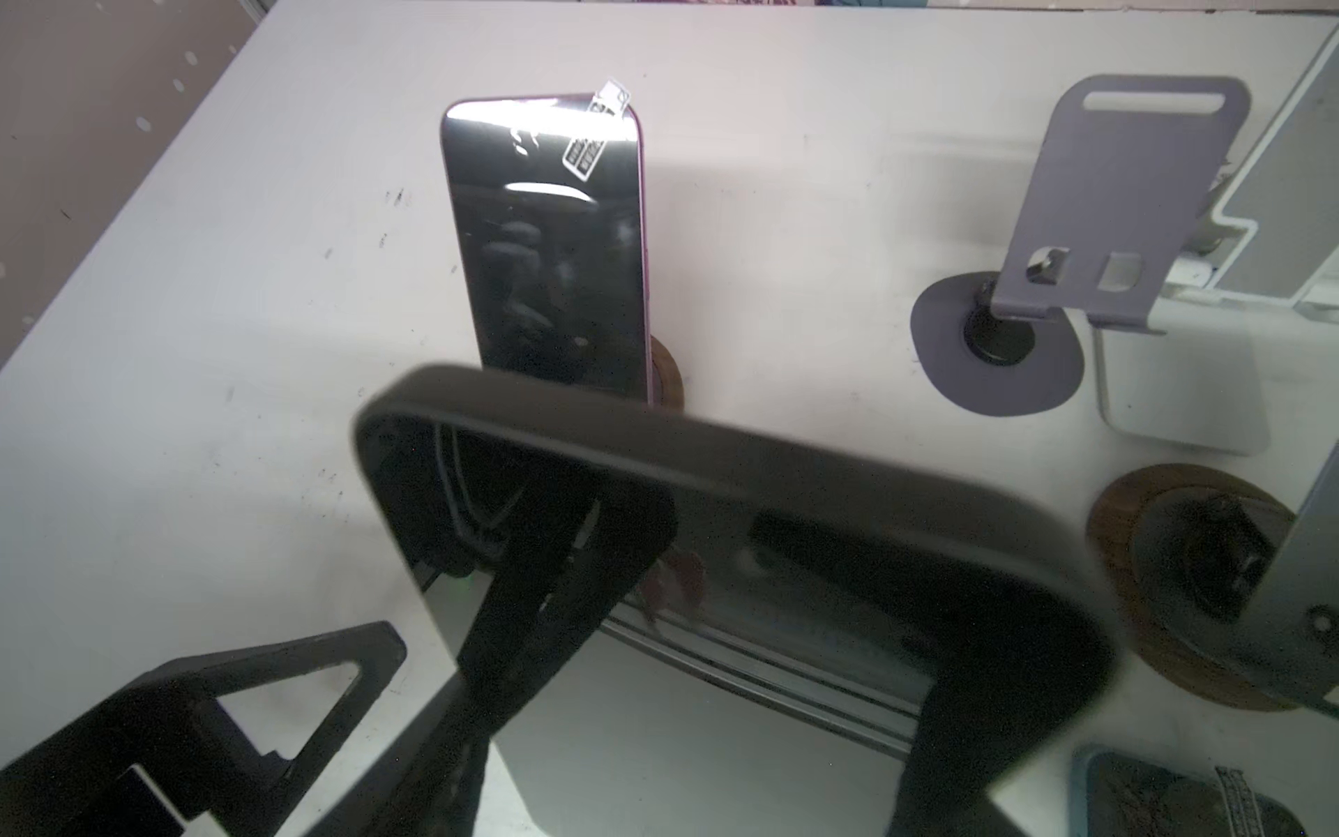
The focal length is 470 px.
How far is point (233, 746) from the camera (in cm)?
15.7
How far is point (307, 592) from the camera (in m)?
0.245
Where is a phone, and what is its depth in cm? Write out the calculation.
Location: (551, 236)
Opposite edges: (461, 254), (644, 246)
Span in the image = √((644 − 461)² + (254 − 246)²) = 183 px
Real span ≈ 7.0 cm
Distance = focal length × real span / span in the image = 470 × 7.0 / 183 = 18.0 cm
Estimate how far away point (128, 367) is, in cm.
31.2
